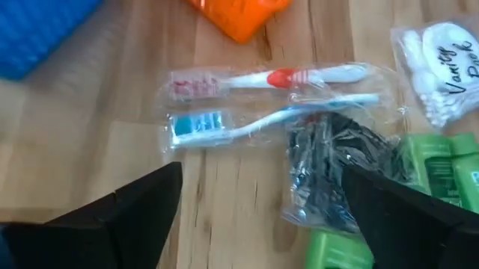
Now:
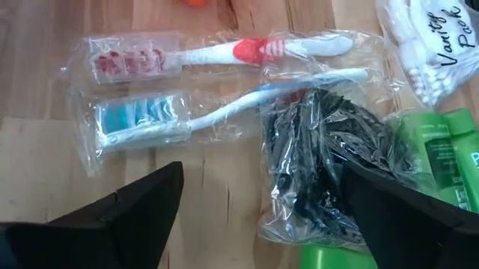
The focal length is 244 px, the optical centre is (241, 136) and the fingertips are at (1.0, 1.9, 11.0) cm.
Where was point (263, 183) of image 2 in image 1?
[285, 180]
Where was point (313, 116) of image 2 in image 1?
[325, 134]
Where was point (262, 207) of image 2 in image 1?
[282, 198]
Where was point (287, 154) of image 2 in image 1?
[304, 160]
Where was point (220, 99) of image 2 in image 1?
[255, 115]
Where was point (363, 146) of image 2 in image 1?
[365, 159]
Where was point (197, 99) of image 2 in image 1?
[238, 114]
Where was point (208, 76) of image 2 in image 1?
[247, 97]
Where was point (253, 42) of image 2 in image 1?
[283, 72]
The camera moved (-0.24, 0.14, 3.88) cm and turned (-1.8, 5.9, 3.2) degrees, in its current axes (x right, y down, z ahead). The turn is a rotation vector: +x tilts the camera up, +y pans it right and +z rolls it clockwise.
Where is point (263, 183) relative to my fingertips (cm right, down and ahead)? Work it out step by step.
In image 1: (285, 180)
Lens distortion: too large to triangulate
Depth by eye ≈ 10.5 cm
Right of the camera = (x − centre x) × depth / focal length = (263 − 241) × 10.5 / 244 = 0.9 cm
Down from the camera = (y − centre y) × depth / focal length = (183 − 136) × 10.5 / 244 = 2.0 cm
Offset = (right, down, depth) − fingertips = (0.9, 2.0, 10.5) − (1.0, 1.9, 11.0) = (-0.1, 0.1, -0.5) cm
Would the fingertips close on that exact spot? yes
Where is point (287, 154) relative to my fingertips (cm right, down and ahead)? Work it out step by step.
In image 1: (304, 160)
Lens distortion: small
Corrected for the turn = (304, 160) rotated by (1.8, -5.9, -3.2) degrees = (279, 149)
Disparity in x = 279 − 287 = -8 px, too small to triangulate
Depth by eye ≈ 10.3 cm
Right of the camera = (x − centre x) × depth / focal length = (287 − 241) × 10.3 / 244 = 1.9 cm
Down from the camera = (y − centre y) × depth / focal length = (154 − 136) × 10.3 / 244 = 0.8 cm
Offset = (right, down, depth) − fingertips = (1.9, 0.8, 10.3) − (1.0, 1.9, 11.0) = (0.9, -1.1, -0.7) cm
Would the fingertips close on that exact spot? maybe
